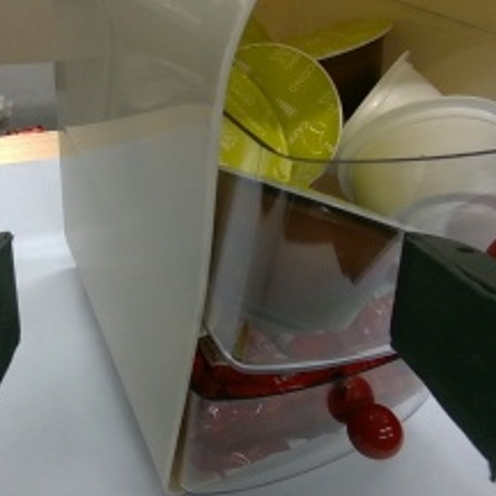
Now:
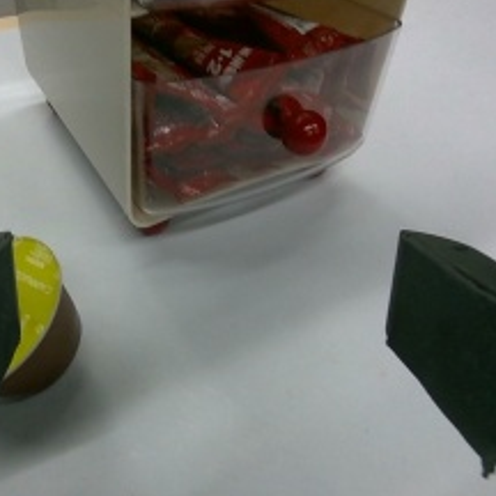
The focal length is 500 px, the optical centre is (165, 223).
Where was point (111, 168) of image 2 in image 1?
[148, 426]
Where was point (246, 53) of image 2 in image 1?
hidden
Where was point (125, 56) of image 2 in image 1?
[182, 364]
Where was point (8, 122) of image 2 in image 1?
[38, 292]
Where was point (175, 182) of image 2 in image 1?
[220, 457]
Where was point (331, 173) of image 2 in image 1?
hidden
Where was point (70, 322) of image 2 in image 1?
out of view
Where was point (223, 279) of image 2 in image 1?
out of view
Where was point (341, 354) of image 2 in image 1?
out of view
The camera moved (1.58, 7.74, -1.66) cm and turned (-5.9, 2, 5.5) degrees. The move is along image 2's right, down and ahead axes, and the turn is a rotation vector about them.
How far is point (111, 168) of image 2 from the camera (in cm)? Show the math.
Same point in image 1: (148, 426)
Lens distortion: small
Corrected for the turn = (148, 426) rotated by (5.9, -2, -5.5) degrees = (148, 370)
Disparity in y = 370 - 168 = 202 px
Pixels from centre = 370 - 223 = 147 px
Depth = (focal length · move down - pixels from centre · move ahead) / disparity = (500 · 7.74 - 147 · (-1.66)) / 202 = (3870 - (-244.02)) / 202 = 4114.02 / 202 = 20.4 cm
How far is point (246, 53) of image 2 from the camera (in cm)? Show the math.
Same point in image 1: hidden, so can't triangulate
Depth by eye ≈ 20.3 cm
